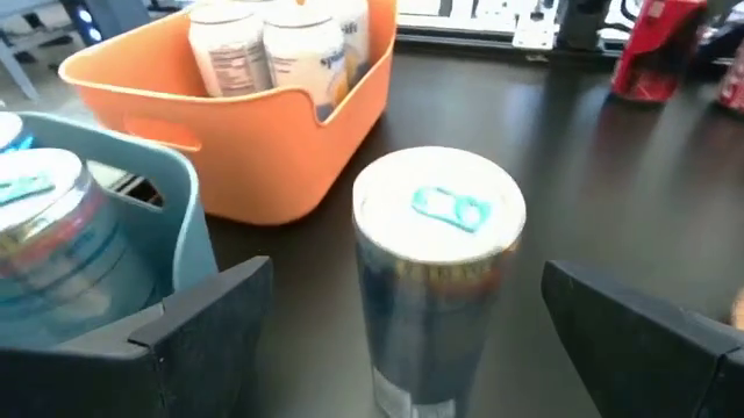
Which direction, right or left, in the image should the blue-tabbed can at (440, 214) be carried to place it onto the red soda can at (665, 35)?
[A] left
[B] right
B
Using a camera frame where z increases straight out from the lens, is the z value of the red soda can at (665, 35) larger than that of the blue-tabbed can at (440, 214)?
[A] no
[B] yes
B
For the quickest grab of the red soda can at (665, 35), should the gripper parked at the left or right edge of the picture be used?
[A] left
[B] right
B
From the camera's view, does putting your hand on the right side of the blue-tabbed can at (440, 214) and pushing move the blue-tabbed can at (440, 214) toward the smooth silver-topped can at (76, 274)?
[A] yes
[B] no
A
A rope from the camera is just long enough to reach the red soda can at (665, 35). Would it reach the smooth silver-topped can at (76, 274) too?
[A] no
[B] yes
B
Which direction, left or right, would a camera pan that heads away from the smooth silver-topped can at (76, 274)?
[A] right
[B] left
A
